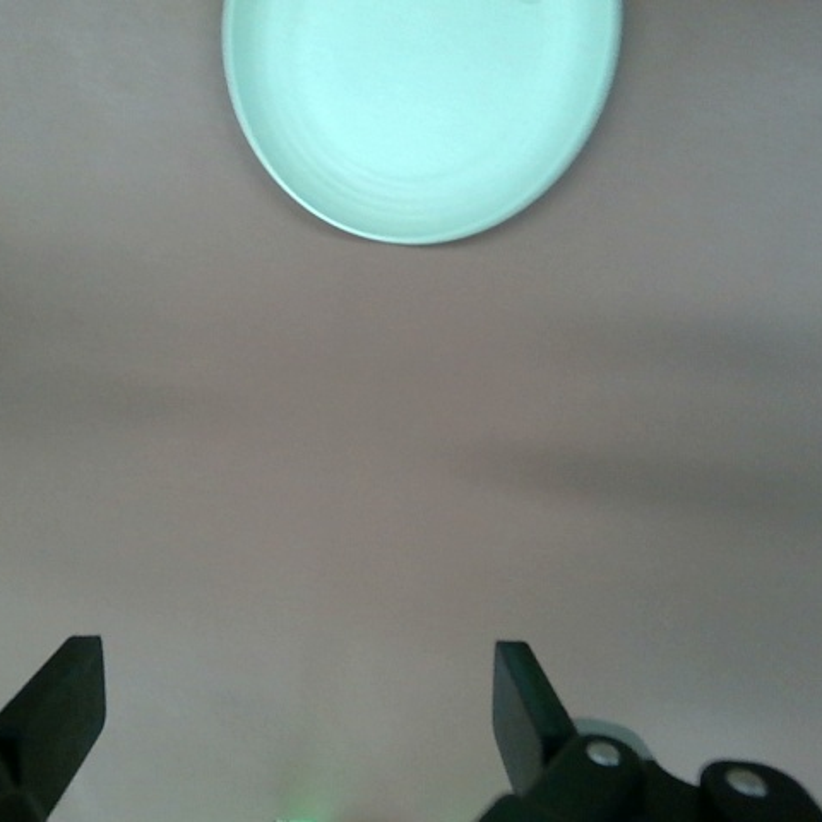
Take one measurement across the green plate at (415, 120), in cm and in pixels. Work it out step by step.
Actual span ≈ 21.3 cm
Edge pixels: (240, 122), (595, 122)
Apparent span = 595 − 240 = 355 px
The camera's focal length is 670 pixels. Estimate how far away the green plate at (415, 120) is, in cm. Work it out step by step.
Distance = focal length × actual span / apparent span = 670 × 21.3 / 355 = 40.2 cm
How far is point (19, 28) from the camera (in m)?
0.435
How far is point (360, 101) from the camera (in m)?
0.414
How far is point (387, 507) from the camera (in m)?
0.508
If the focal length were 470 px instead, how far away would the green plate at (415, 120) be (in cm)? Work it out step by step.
Distance = focal length × actual span / apparent span = 470 × 21.3 / 355 = 28.2 cm
